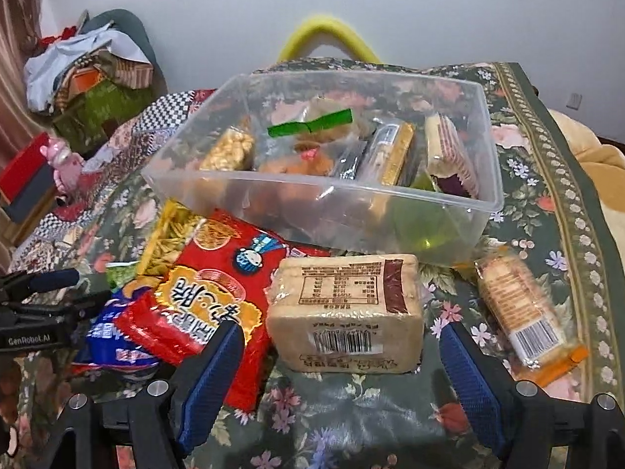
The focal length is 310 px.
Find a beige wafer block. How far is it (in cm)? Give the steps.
Location: (347, 313)
Edges: (266, 318), (422, 313)
Span in the image = √((422 − 266)² + (318 − 313)²) = 156 px
Physical span ≈ 6.8 cm
Distance from the camera = focal length × physical span ÷ span in the image = 310 × 6.8 ÷ 156 = 13.5 cm
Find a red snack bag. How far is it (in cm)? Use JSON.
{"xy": [216, 298], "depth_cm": 16.1}
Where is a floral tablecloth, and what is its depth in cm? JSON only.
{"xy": [349, 466], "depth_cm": 12.5}
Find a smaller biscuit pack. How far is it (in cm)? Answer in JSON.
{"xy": [522, 313], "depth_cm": 14.5}
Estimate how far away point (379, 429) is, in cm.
13.6
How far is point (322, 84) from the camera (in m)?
0.26
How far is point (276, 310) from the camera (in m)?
0.13
